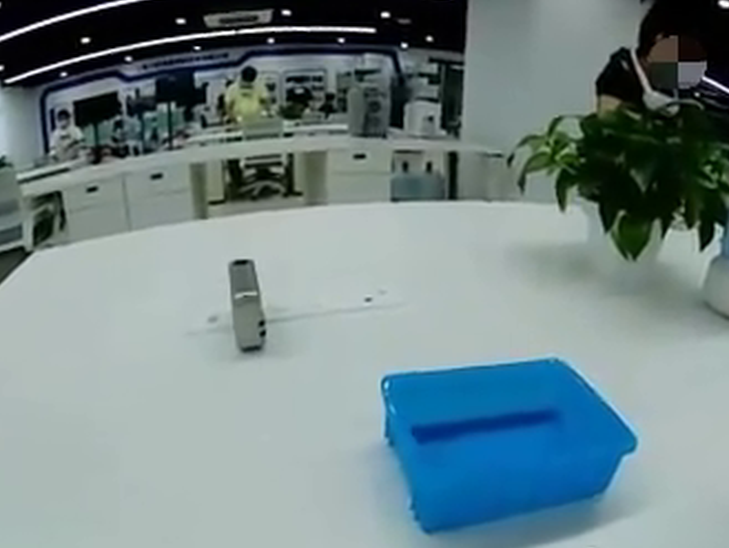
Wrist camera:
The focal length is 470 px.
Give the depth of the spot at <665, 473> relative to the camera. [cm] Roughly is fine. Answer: Roughly 32 cm.
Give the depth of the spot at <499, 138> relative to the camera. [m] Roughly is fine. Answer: Roughly 3.42 m.
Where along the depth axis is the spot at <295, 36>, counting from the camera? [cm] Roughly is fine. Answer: Roughly 512 cm.
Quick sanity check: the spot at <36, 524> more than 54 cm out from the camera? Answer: Nope.
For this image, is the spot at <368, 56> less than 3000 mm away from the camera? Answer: Nope.
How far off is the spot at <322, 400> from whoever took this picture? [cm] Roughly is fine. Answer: Roughly 42 cm.
